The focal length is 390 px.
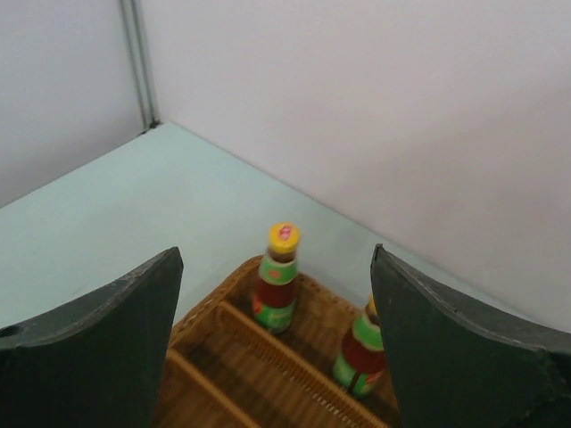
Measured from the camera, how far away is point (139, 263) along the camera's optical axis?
593 millimetres

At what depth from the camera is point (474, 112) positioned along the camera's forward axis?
0.478 m

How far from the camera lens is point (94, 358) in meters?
0.076

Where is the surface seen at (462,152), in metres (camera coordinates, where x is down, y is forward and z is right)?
(-0.081, 0.514, 0.235)

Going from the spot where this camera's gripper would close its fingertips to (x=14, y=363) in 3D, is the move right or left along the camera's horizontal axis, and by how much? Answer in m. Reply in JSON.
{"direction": "left", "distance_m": 0.034}

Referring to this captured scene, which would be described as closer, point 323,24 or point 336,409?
point 336,409

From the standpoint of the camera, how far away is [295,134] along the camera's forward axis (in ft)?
2.201

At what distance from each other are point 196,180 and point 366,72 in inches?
14.76

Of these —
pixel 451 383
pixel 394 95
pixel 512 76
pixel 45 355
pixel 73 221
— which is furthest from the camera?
pixel 73 221

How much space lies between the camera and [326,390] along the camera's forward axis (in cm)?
43.2

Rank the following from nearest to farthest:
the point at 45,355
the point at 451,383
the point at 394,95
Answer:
1. the point at 45,355
2. the point at 451,383
3. the point at 394,95

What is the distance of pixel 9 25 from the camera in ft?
1.932

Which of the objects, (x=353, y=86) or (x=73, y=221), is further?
(x=73, y=221)

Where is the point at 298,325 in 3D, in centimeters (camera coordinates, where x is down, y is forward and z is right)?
(15.3, 53.1, 1.8)

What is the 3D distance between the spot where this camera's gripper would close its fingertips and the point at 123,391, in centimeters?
7.2

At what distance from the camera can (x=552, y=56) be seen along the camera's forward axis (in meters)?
0.401

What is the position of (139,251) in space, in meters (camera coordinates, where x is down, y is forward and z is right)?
(0.061, 0.608, -0.233)

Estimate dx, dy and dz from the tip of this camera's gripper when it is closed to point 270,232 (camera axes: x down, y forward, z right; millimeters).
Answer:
(2, 246, -11)

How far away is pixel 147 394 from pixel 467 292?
602 mm

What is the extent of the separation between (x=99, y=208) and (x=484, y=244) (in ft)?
2.069

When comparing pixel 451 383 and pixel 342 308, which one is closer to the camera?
pixel 451 383

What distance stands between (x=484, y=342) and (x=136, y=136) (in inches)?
36.91

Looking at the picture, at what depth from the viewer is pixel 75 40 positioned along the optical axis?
682 mm

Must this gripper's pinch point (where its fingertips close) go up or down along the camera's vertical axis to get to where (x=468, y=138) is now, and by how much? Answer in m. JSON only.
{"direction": "up", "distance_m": 0.114}

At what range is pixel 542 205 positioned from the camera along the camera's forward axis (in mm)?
488

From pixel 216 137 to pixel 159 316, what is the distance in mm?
726

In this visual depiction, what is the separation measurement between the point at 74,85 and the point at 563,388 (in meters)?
0.844
